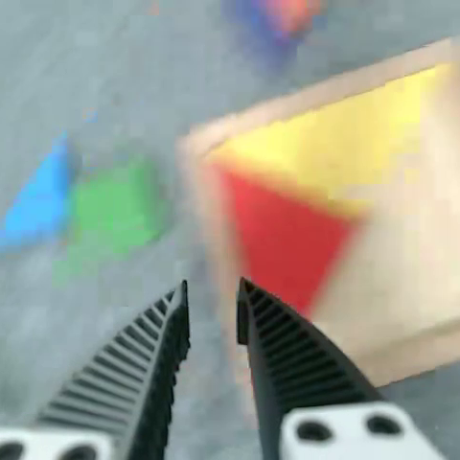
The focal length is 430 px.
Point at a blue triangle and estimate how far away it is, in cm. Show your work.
Location: (35, 207)
Opposite edges: (15, 197), (59, 229)
Span in pixels = sqrt((59 - 15)^2 + (229 - 197)^2) = 54 px
Real span ≈ 2.1 cm
Depth = focal length * real span / span in pixels = 430 * 2.1 / 54 = 16.7 cm
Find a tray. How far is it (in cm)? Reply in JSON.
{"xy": [448, 220], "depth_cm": 15.8}
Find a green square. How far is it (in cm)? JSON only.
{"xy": [113, 209], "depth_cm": 17.0}
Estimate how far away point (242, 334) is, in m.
0.11
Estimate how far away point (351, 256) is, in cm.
16.0
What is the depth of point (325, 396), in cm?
7.9
